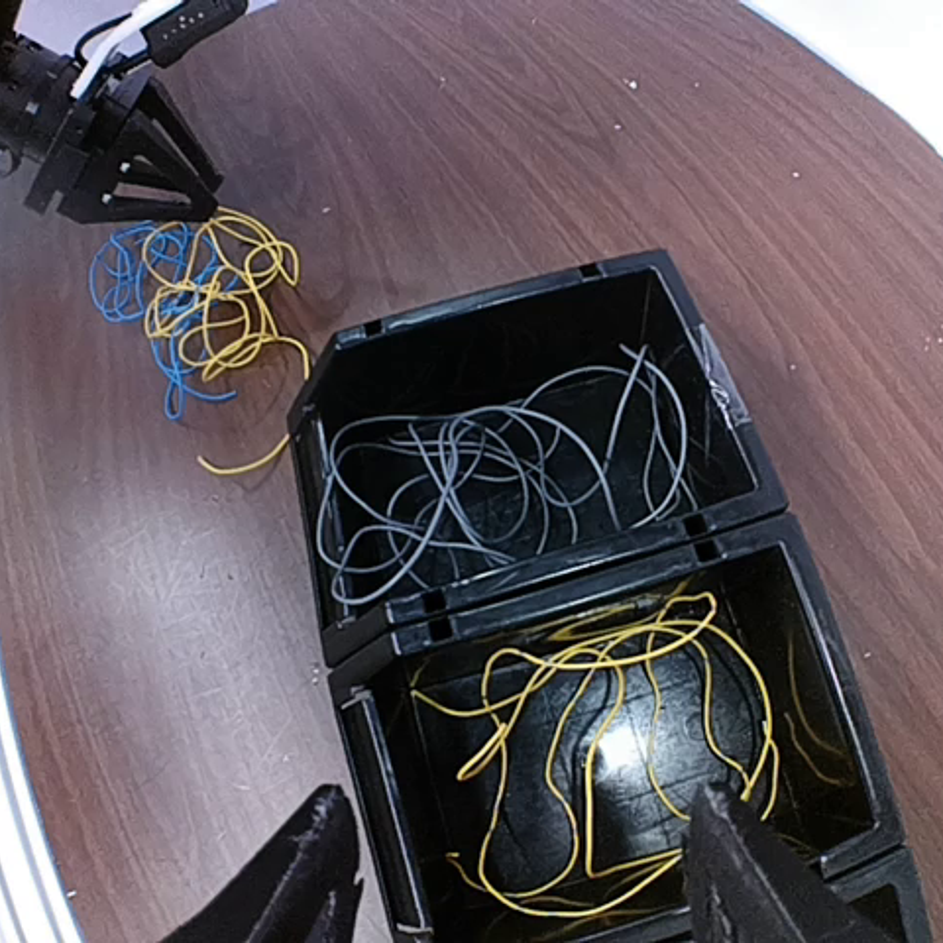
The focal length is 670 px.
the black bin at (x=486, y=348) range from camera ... 27.7 centimeters.
